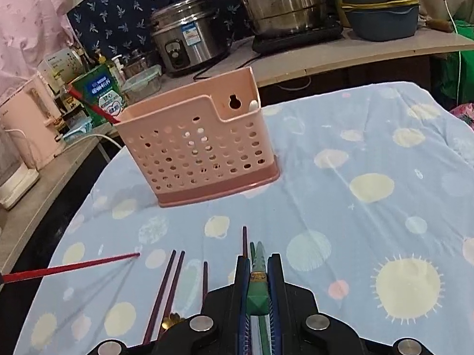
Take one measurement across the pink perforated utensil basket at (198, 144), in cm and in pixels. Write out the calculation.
Real size ≈ 15.9 cm
Edges: (180, 87), (213, 198)
Size in the image = √((213 − 180)² + (198 − 87)²) = 116 px
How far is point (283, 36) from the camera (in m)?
0.81
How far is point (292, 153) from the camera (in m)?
0.43
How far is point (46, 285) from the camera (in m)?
0.37
